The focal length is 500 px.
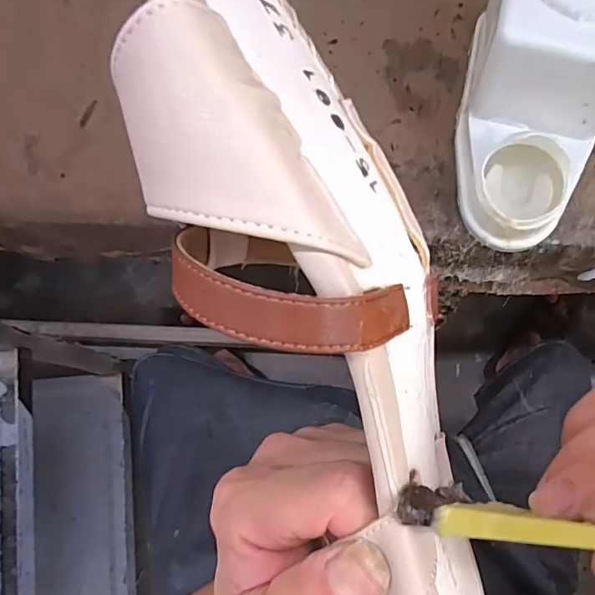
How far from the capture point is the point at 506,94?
1.258ft

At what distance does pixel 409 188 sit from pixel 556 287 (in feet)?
0.664

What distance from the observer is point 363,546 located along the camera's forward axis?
125mm

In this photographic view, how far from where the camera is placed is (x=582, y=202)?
40.4 cm

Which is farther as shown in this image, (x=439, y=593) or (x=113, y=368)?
(x=113, y=368)

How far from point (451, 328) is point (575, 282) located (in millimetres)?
586

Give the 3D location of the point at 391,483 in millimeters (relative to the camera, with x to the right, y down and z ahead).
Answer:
(26, 50, 123)

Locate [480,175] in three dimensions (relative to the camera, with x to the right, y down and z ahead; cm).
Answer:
(14.4, -9.1, 38.2)

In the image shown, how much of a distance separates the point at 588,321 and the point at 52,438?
42.20 inches

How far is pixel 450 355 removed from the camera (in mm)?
1053

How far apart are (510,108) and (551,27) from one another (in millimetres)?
67

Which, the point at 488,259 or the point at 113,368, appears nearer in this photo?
the point at 488,259

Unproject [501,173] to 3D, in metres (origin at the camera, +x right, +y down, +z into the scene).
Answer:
(0.167, -0.097, 0.397)

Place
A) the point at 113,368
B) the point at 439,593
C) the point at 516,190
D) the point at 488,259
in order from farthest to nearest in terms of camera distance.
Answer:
the point at 113,368 → the point at 488,259 → the point at 516,190 → the point at 439,593

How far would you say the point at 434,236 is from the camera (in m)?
0.415

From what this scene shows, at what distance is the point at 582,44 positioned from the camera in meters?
0.319

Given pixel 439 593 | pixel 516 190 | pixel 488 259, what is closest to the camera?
pixel 439 593

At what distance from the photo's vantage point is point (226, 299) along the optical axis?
0.366ft

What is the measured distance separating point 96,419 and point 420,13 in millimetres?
787

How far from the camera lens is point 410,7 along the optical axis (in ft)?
1.553

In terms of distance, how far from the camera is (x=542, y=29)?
0.326 m

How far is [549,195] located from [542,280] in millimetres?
129
